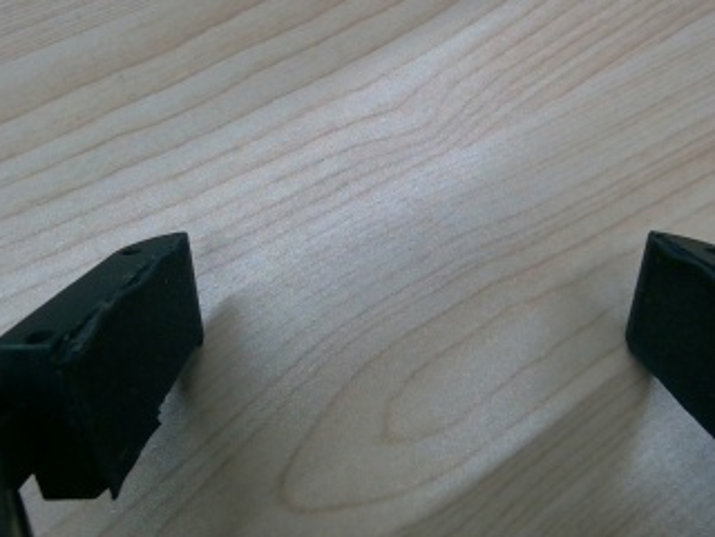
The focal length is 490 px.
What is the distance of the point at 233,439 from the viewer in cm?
9.2

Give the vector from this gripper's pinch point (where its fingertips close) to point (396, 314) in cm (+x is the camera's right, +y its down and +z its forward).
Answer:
(-0.7, 0.7, -1.0)

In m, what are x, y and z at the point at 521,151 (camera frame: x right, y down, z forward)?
(0.040, -0.028, 0.115)

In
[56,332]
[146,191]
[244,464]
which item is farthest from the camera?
[146,191]

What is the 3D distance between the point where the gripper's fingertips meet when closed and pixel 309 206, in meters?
0.031

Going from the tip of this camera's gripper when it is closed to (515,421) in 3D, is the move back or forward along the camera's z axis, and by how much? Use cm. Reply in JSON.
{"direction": "back", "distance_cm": 2.0}

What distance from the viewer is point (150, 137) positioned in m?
0.120

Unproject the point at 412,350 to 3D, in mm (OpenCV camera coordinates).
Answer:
(11, 16, 97)

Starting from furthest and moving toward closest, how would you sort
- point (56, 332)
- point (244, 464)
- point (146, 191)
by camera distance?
point (146, 191), point (244, 464), point (56, 332)

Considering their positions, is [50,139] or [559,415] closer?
[559,415]

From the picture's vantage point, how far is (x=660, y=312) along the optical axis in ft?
0.261

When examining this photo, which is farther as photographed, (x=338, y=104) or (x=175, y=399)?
(x=338, y=104)

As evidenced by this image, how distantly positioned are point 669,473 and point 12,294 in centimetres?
13.5

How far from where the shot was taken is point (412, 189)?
0.112m

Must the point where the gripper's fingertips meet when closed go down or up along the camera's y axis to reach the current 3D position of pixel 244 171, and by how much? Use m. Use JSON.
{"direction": "up", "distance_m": 0.025}

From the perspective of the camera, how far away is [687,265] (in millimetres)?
73

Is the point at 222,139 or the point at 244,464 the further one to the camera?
the point at 222,139

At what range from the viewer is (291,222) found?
110 millimetres

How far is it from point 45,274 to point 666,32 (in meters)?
0.168

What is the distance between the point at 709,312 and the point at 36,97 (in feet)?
0.503

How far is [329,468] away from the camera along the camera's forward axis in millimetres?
89

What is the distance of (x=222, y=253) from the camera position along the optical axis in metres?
0.107

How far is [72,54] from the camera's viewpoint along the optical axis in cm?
13.2

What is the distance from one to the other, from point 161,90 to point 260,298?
0.064 metres

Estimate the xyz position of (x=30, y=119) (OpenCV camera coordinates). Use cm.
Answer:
(-8.1, -3.7, 12.3)

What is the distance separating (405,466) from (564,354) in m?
0.039

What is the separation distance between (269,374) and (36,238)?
0.062 metres
